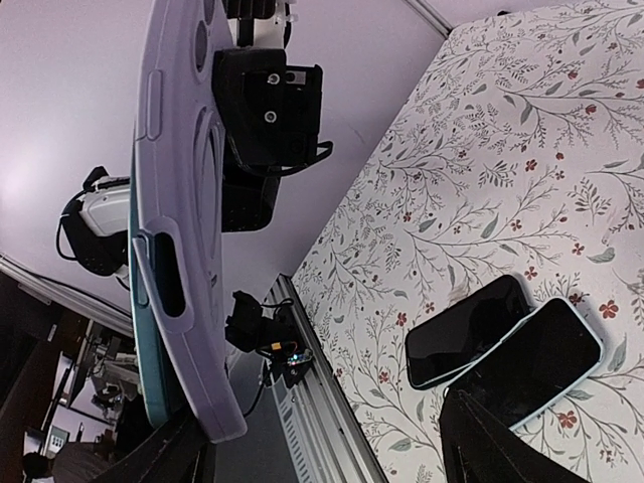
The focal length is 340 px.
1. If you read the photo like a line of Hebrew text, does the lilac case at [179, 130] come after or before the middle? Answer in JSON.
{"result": "after"}
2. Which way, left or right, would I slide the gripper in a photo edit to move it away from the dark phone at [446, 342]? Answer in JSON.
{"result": "left"}
